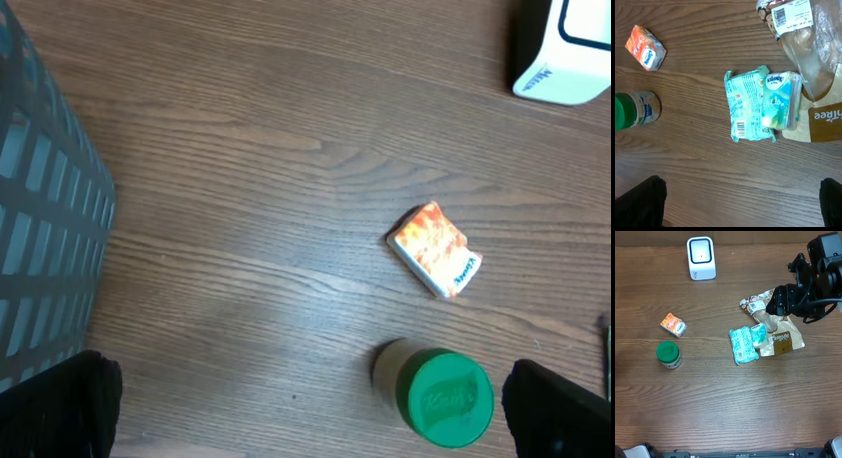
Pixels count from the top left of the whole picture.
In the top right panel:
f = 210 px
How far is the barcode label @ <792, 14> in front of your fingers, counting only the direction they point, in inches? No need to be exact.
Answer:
8 inches in the pointing direction.
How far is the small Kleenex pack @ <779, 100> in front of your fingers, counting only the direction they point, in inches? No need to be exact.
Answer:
7 inches in the pointing direction.
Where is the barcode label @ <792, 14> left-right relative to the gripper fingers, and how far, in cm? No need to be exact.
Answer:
6 centimeters to the right.
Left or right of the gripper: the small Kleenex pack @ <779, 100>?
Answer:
Right.
